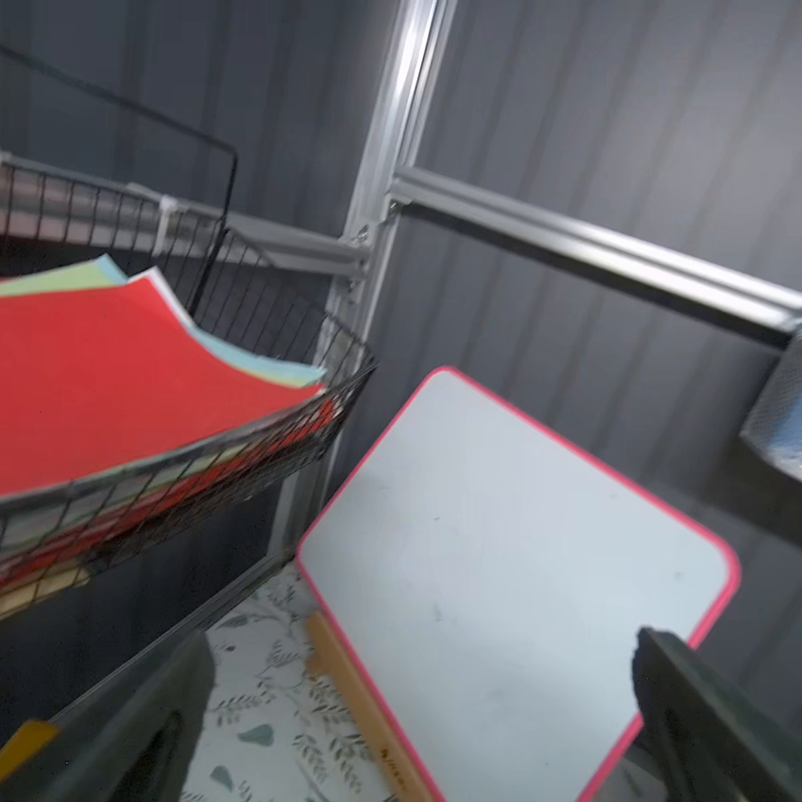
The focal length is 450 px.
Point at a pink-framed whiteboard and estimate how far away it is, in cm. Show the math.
Pixel: (490, 563)
Edge pixels: (399, 737), (593, 457)
Apparent size = √((593 - 399)² + (737 - 457)²) = 341 px
Real size ≈ 27.8 cm
Depth = focal length · real size / apparent size = 450 · 27.8 / 341 = 36.7 cm
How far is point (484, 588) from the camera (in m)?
0.397
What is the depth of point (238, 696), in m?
0.419
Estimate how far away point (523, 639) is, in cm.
36.6
